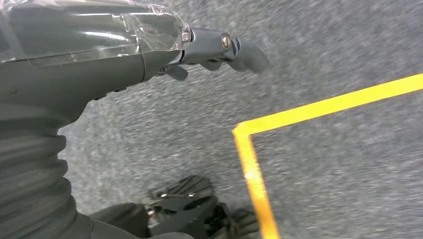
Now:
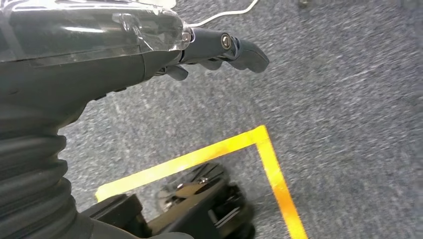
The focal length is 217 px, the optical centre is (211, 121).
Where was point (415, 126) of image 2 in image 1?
out of view
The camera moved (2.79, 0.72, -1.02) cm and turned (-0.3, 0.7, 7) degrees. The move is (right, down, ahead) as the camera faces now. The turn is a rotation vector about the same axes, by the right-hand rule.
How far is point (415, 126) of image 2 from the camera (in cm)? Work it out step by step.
Same point in image 1: out of view, so can't triangulate
Depth by eye: about 48.2 cm
